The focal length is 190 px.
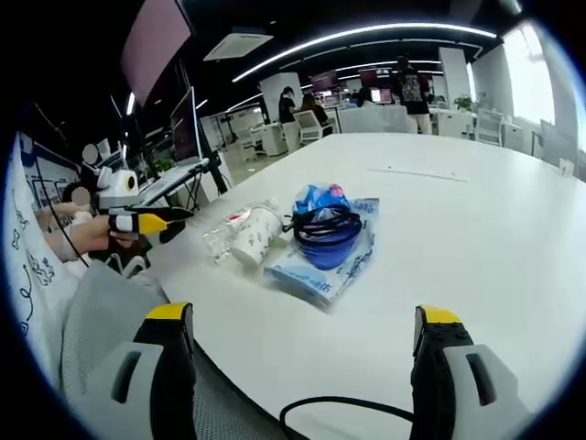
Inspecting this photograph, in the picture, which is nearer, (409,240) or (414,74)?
(409,240)

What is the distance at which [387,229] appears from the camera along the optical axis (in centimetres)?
29.8

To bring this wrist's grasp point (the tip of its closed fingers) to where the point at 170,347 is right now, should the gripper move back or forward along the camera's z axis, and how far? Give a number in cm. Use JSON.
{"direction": "back", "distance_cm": 7.3}

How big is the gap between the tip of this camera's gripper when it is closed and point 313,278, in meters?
0.11

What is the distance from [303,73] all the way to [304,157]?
5.27 metres

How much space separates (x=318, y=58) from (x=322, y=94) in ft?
7.01

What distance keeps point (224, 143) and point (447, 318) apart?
5.82 m

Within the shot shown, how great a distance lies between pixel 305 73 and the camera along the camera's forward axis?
4263 mm

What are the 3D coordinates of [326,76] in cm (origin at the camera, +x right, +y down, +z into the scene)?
(43.9, -266.8, 276.5)

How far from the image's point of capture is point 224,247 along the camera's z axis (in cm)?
33.5

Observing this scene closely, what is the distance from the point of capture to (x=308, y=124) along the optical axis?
2.88 meters

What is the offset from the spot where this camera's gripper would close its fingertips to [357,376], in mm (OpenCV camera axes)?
(41, 91, 7)

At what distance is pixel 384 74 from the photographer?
7.548ft

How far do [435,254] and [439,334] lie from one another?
0.21 m

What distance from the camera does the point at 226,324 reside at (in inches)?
8.50

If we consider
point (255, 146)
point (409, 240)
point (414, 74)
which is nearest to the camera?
point (409, 240)

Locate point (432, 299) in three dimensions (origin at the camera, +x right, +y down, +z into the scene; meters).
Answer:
(0.153, 0.090, 0.176)

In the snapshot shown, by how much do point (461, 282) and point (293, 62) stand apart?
19.201ft

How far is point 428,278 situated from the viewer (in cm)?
20.2

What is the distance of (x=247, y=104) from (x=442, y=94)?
211.94 inches

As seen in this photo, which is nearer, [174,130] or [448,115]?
[174,130]

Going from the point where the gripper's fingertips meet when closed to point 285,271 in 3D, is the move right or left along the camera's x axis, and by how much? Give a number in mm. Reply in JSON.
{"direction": "left", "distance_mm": 33}

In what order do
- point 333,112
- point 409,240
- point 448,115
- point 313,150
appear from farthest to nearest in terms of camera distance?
point 333,112, point 448,115, point 313,150, point 409,240

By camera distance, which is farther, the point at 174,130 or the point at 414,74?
the point at 414,74

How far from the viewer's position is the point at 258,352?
0.18m

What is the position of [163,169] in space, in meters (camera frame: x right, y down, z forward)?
(-1.942, -0.749, 2.110)

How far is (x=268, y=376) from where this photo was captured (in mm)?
152
